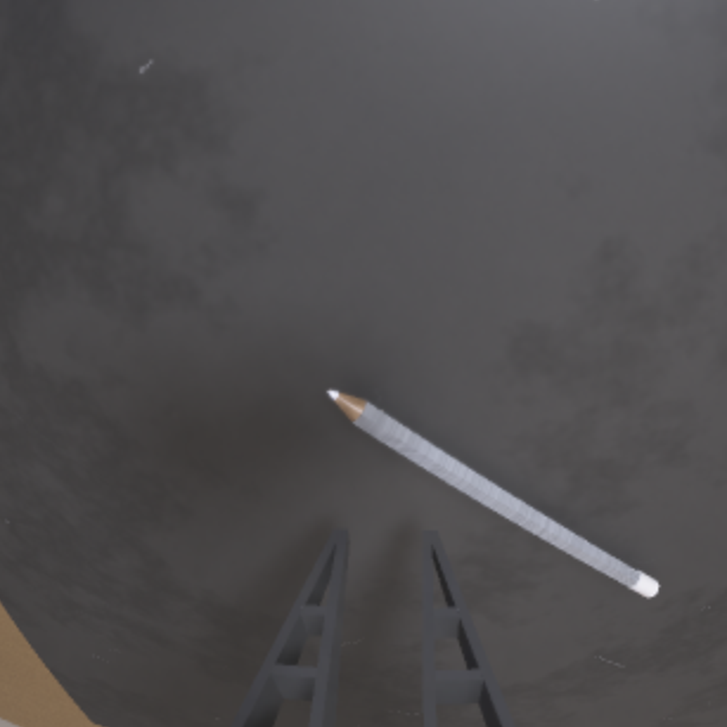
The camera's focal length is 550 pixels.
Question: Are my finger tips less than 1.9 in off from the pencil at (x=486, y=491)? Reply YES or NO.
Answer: YES

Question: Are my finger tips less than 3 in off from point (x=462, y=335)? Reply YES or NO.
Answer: YES

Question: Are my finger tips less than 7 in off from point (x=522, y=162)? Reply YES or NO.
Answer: YES

